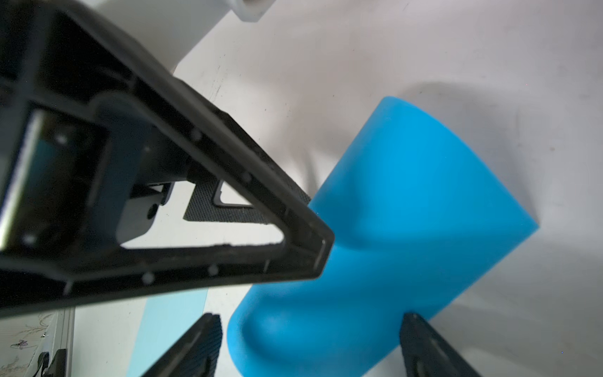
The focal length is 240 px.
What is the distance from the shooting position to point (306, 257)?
0.087 meters

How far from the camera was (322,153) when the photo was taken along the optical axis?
0.158 meters

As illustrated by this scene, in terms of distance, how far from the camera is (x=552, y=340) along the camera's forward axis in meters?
0.072

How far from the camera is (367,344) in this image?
0.100m

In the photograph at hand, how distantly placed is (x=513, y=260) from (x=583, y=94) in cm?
6.1

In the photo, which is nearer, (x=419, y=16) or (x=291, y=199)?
(x=291, y=199)

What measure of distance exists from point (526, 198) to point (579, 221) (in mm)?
15

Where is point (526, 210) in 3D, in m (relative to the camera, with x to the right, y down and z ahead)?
(0.082, 0.007, 0.085)

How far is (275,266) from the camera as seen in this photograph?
0.086 metres

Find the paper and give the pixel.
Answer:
(405,219)

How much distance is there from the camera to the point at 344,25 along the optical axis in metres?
0.184

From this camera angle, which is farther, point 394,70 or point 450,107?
point 394,70

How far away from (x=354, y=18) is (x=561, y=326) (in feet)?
0.643

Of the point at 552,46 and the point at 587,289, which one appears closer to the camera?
the point at 587,289

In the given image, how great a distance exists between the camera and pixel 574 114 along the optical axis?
8.3cm

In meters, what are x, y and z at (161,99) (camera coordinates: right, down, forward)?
(-0.037, -0.022, 0.063)

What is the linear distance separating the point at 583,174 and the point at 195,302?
0.804 feet

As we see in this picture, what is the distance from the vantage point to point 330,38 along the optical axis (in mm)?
191
